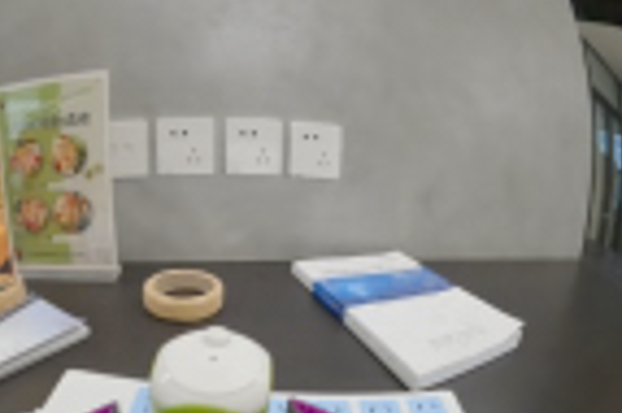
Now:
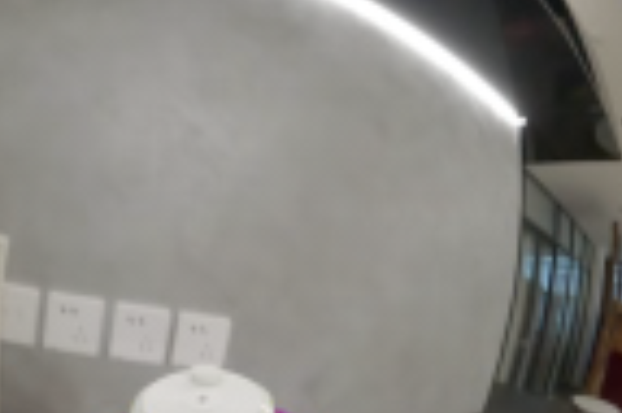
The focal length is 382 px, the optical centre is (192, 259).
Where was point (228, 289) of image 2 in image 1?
[332, 97]
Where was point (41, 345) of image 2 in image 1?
[155, 173]
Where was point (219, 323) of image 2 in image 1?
[331, 131]
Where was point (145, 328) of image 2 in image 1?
[259, 140]
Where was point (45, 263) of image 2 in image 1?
[148, 93]
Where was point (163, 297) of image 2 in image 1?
[271, 110]
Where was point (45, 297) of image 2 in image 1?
[153, 125]
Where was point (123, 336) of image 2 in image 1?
[238, 151]
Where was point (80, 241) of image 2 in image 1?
[179, 67]
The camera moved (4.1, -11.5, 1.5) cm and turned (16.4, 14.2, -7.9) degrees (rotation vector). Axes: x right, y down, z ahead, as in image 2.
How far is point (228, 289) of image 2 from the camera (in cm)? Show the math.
Match in image 1: (332, 97)
Lens distortion: too large to triangulate
Depth by eye ~ 61.4 cm
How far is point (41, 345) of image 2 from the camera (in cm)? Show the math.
Match in image 1: (155, 173)
Lens distortion: too large to triangulate
Depth by eye ~ 54.7 cm
